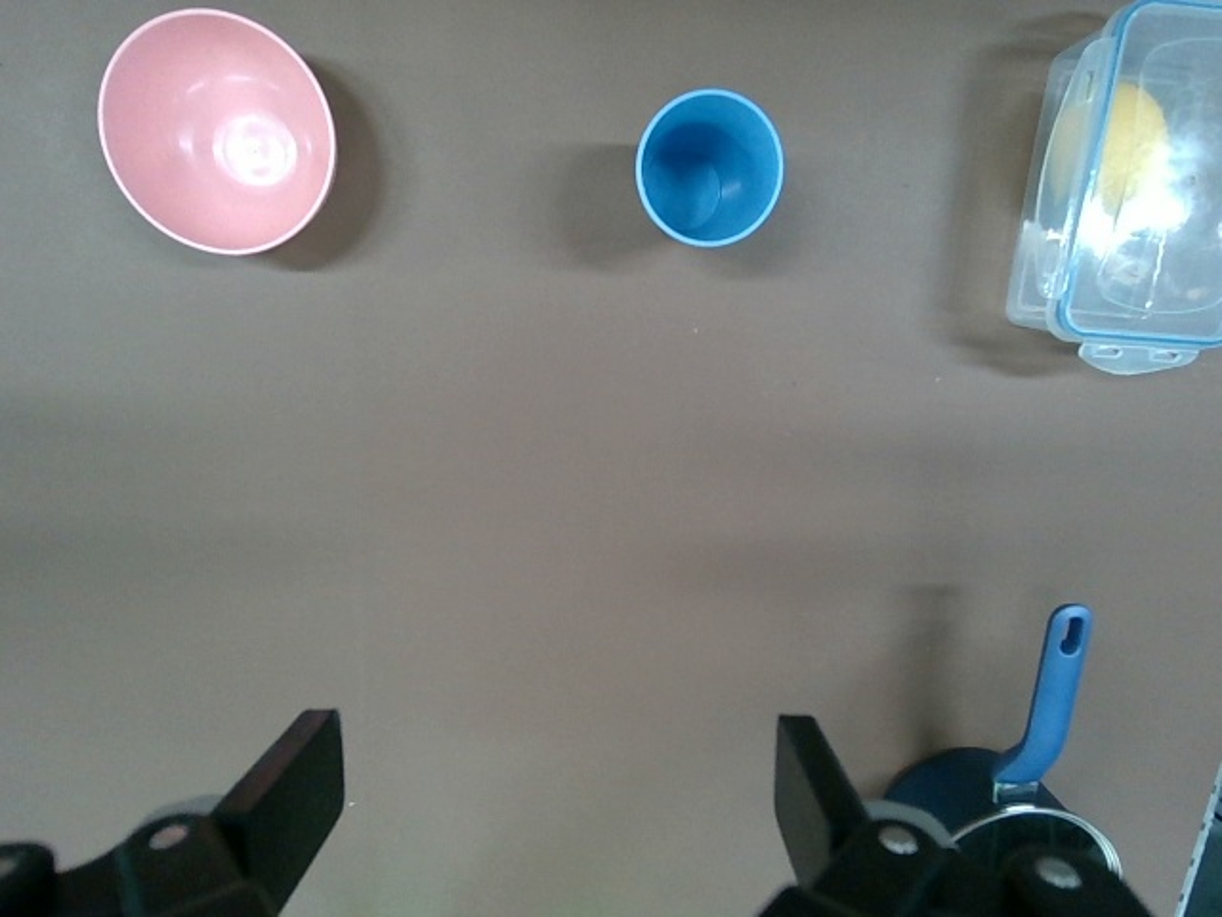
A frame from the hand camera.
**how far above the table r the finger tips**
roughly 393 millimetres

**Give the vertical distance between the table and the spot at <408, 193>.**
roughly 0 millimetres

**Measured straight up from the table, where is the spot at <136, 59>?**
roughly 53 millimetres

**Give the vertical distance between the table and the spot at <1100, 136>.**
roughly 64 millimetres

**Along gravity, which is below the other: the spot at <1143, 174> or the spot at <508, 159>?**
the spot at <508, 159>

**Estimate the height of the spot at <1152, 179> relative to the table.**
roughly 40 millimetres

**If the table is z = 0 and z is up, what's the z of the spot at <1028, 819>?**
roughly 89 millimetres

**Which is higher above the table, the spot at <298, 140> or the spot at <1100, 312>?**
the spot at <1100, 312>

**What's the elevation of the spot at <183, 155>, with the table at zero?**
roughly 19 millimetres

